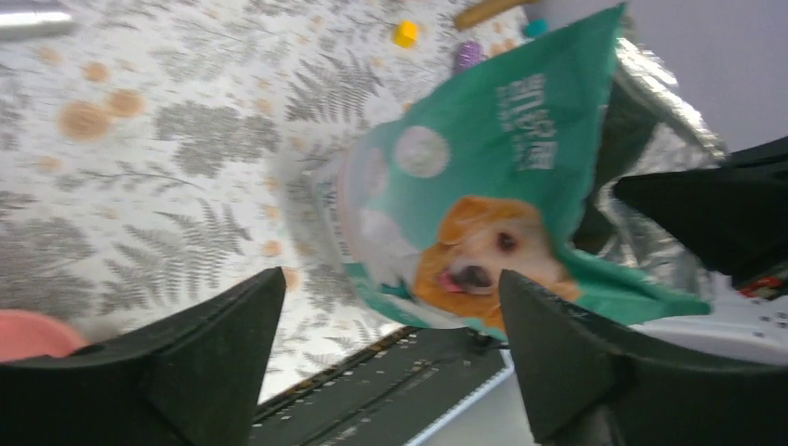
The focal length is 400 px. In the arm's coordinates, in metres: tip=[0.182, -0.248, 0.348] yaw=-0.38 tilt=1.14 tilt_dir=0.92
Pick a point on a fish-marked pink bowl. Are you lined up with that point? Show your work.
Fish-marked pink bowl: pixel (33, 334)
Spot straight below the gripper: (239, 296)
Offset right in the picture ~ -0.164 m
Offset up in the picture ~ -0.034 m
Picture right, in the arm's axes = (cos(yaw), sin(yaw)) = (cos(-0.38), sin(-0.38)) = (0.929, -0.371)
Picture up, in the arm's axes = (-sin(yaw), cos(yaw)) = (0.371, 0.929)
Move = offset right * picture right + offset up * picture up = -0.164 * (0.929, -0.371) + (-0.034) * (0.371, 0.929) = (-0.165, 0.029) m
New position = tip + move = (0.182, -0.248) + (-0.165, 0.029) = (0.017, -0.219) m
Distance to move = sqrt((-0.165)**2 + 0.029**2) = 0.168 m
Lined up (within 0.02 m)? 0.168 >= 0.02, so no
